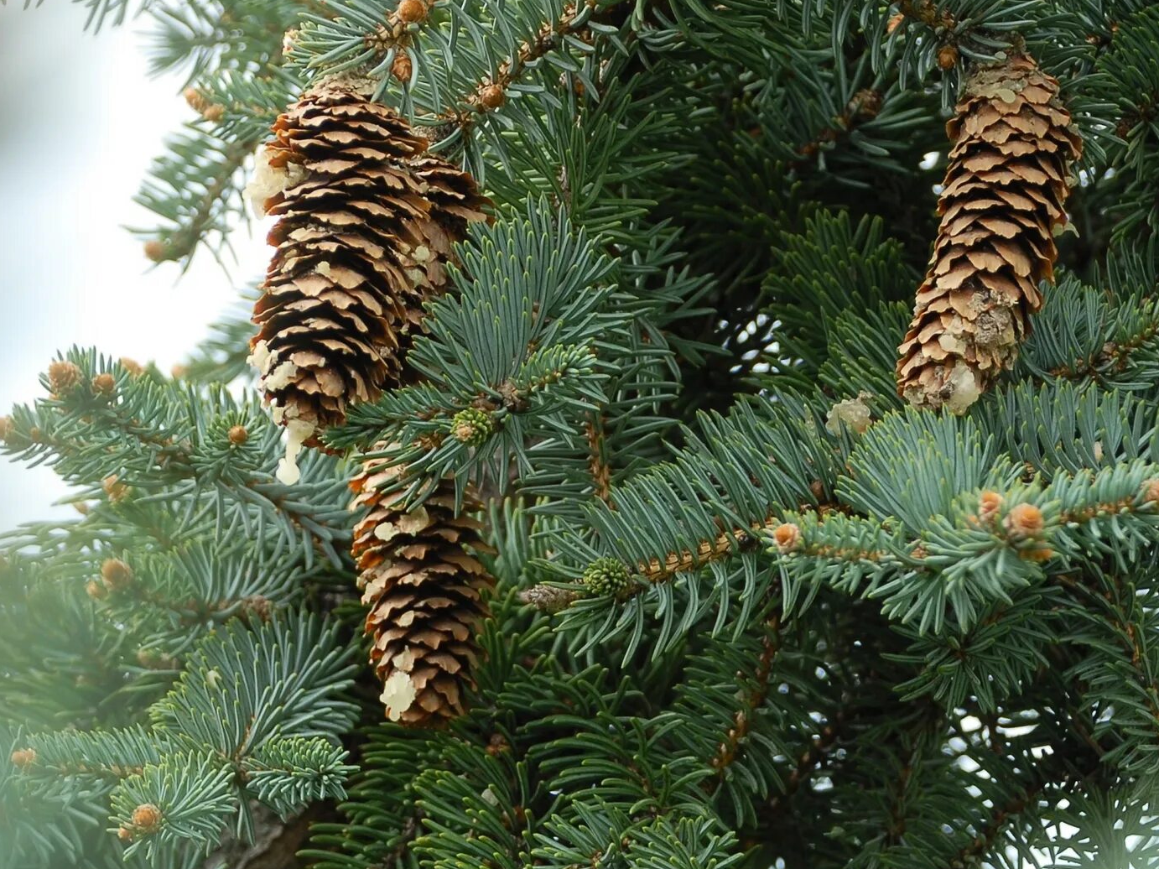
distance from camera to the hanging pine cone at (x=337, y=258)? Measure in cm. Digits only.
49.8

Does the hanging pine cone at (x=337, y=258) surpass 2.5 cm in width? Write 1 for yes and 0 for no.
1

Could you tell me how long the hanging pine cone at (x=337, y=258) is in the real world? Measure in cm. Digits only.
9.2

